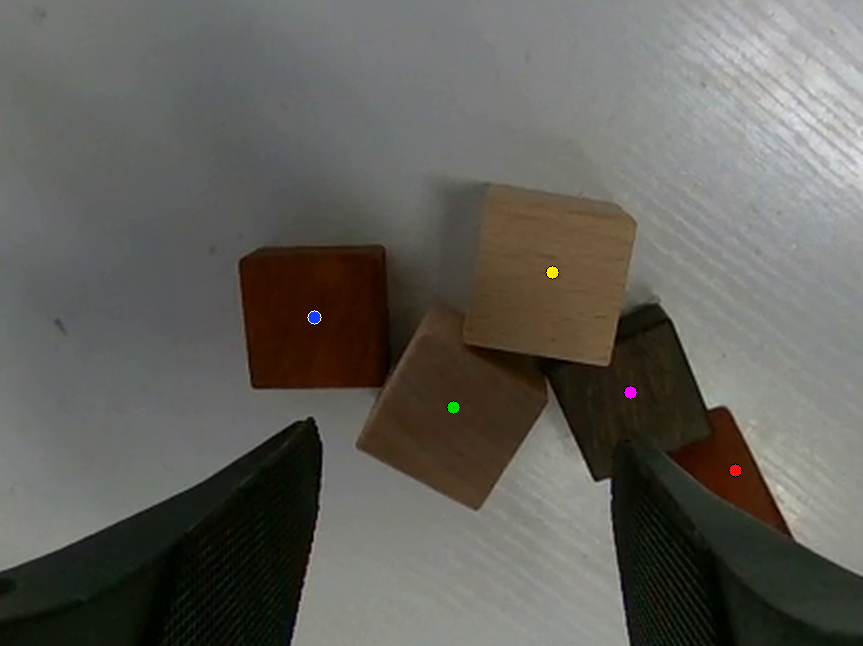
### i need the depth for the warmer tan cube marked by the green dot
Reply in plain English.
Somewhere near 6.6 inches.

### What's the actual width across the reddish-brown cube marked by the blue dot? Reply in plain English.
Approximately 1.2 inches.

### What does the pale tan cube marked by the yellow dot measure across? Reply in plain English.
It's about 1.2 inches across.

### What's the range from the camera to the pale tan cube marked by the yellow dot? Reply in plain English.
6.3 inches or so.

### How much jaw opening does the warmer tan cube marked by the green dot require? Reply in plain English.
I'd say 1.2 inches.

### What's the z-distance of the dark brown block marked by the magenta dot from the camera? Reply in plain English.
Around 7.1 inches.

